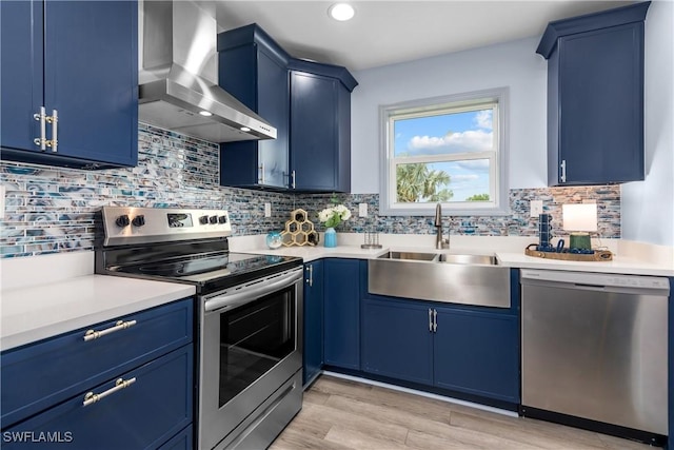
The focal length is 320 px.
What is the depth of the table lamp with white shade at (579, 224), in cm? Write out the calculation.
Endpoints: (583, 203), (583, 251)
Physical size ≈ 31.3 cm
Apparent size = 251 − 203 = 48 px
Distance from the camera = focal length × physical size ÷ apparent size = 320 × 31.3 ÷ 48 = 208.7 cm
